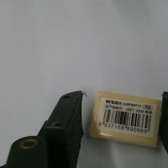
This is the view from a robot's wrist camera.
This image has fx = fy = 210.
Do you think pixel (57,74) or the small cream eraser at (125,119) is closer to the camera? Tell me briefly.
The small cream eraser at (125,119) is the nearer one.
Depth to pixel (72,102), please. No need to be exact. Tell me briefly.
I'd say 3 inches.
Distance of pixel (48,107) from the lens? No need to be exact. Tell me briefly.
That's 5 inches.
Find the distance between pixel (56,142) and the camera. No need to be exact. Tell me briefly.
Its depth is about 3 inches.
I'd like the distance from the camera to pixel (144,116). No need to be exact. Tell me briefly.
4 inches, roughly.
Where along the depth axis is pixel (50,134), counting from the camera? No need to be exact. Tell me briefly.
I'd estimate 3 inches.
